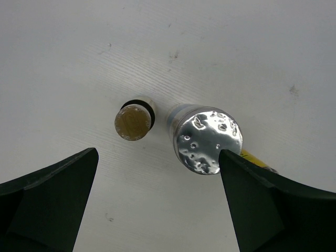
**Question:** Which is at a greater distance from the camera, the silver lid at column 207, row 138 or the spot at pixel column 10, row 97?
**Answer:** the spot at pixel column 10, row 97

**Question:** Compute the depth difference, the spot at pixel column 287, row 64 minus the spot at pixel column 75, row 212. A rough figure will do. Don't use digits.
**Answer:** twenty centimetres

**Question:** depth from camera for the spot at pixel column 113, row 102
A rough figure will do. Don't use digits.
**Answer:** thirty centimetres

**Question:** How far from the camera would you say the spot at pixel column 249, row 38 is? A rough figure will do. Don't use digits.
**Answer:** thirty centimetres

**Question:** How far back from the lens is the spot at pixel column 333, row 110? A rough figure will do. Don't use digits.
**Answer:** thirty-three centimetres

